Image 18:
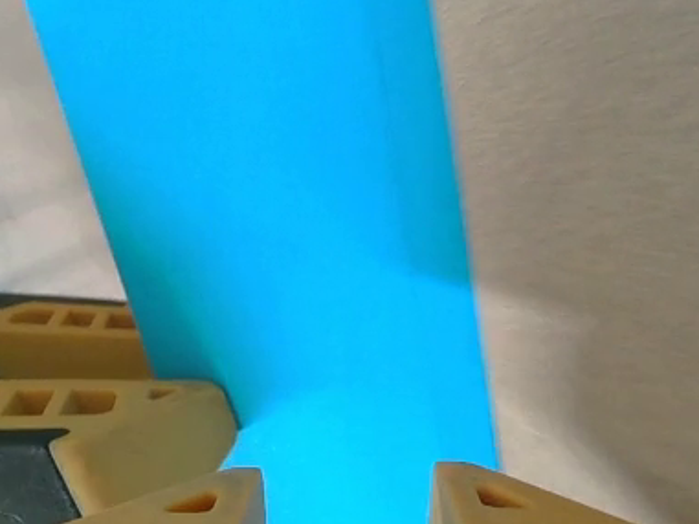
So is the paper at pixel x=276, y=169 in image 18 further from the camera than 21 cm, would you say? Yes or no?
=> no
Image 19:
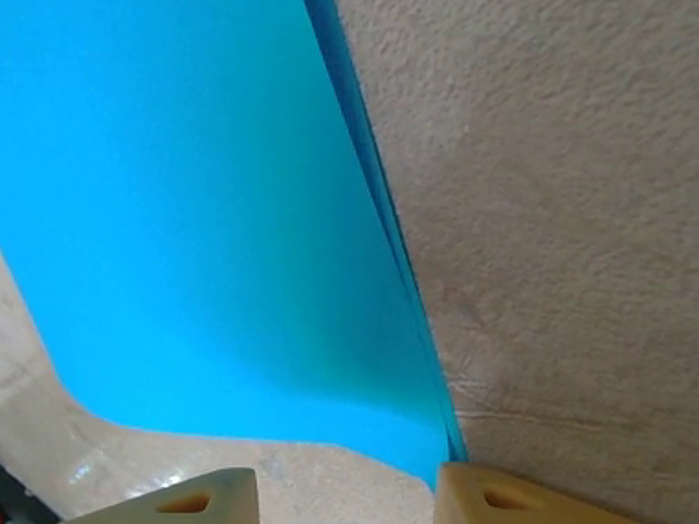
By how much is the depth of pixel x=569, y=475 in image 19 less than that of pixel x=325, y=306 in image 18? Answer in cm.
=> 4.6
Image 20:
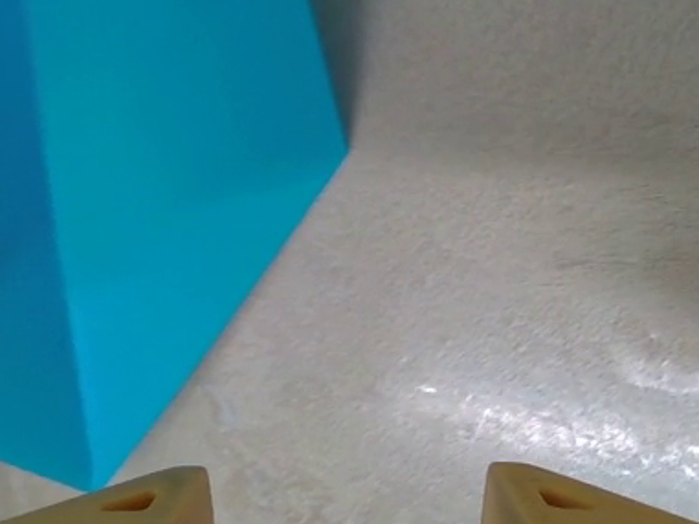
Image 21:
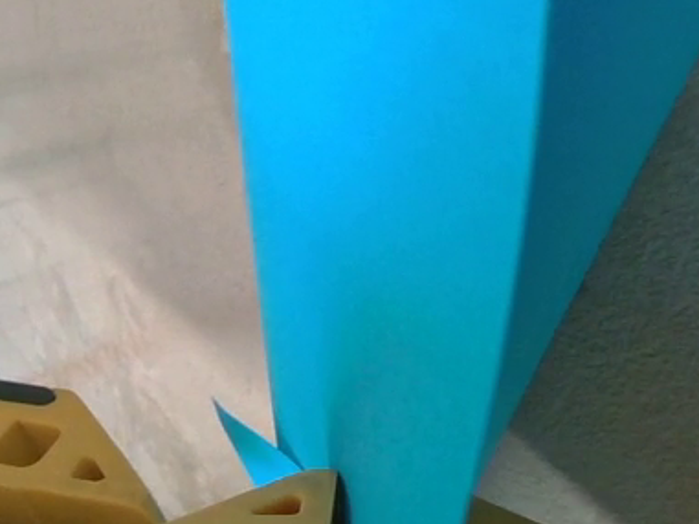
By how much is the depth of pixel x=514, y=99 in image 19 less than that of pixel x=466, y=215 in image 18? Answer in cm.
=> 3.7
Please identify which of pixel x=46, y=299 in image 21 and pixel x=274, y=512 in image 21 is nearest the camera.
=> pixel x=274, y=512 in image 21
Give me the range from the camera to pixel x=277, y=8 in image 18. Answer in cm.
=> 10.5
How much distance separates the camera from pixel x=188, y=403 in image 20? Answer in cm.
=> 19.0
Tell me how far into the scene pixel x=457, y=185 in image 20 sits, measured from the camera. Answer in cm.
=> 12.7
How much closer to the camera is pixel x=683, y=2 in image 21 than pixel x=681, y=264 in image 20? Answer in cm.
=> 5.0
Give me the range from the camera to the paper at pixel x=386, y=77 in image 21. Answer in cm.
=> 8.0
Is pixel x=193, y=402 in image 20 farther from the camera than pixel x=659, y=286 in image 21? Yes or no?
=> yes
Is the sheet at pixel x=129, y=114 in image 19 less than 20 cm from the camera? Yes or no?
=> yes
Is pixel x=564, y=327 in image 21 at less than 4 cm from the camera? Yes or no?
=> no
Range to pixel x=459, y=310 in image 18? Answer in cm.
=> 10.3
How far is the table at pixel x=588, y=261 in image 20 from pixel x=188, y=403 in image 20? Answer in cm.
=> 11.5
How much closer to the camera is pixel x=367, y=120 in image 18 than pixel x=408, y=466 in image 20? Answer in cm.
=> 5.2
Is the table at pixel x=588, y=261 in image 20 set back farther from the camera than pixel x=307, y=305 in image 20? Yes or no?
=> no
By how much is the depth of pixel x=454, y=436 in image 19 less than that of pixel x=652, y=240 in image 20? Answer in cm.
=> 2.1
